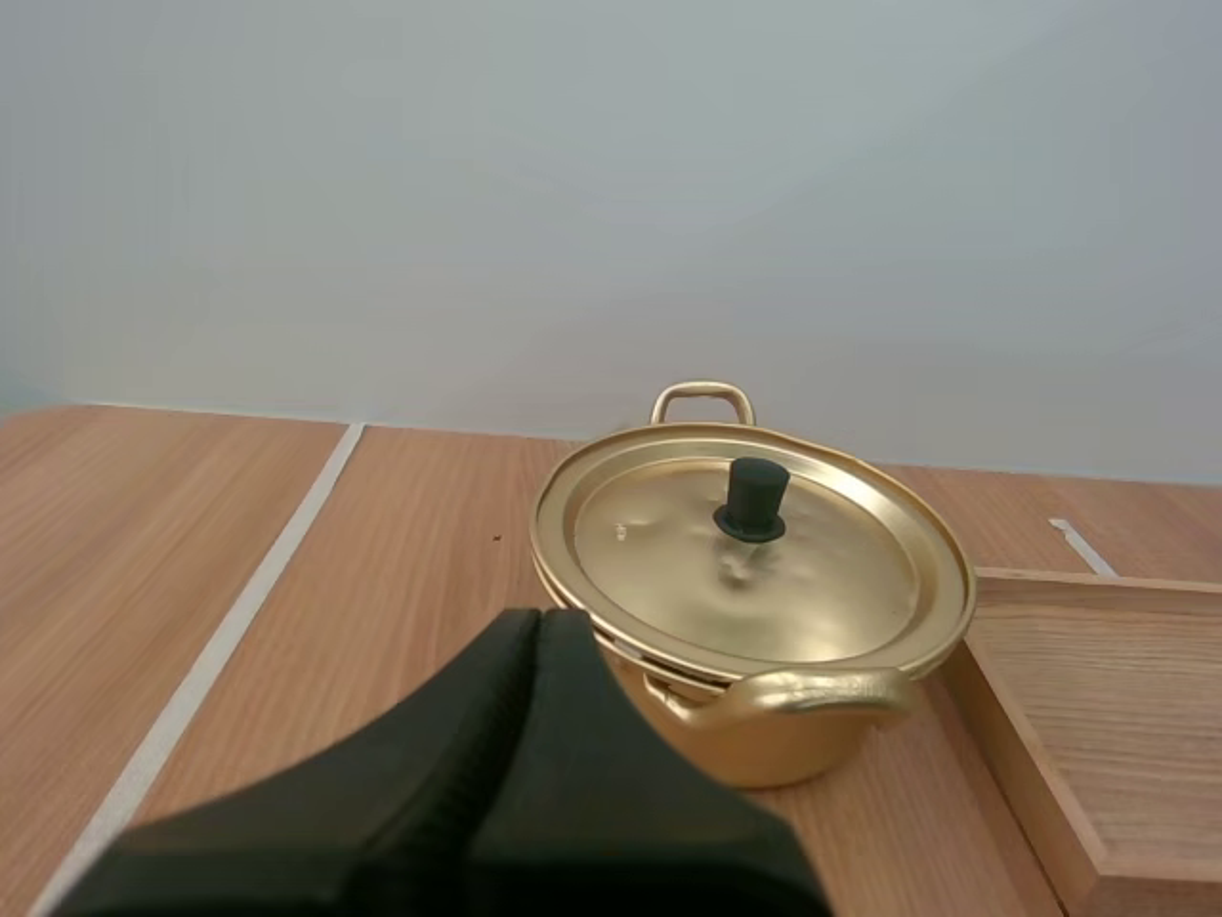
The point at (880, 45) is 24.6 cm above the table.
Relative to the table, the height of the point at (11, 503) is 0.0 cm.
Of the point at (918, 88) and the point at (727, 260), the point at (727, 260) is lower.
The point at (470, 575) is 0.0 cm above the table.
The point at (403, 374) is 3.7 cm above the table.
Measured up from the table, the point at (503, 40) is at 23.0 cm.
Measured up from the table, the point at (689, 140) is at 19.1 cm.
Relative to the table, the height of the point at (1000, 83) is 23.5 cm.
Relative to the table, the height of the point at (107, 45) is 21.0 cm.
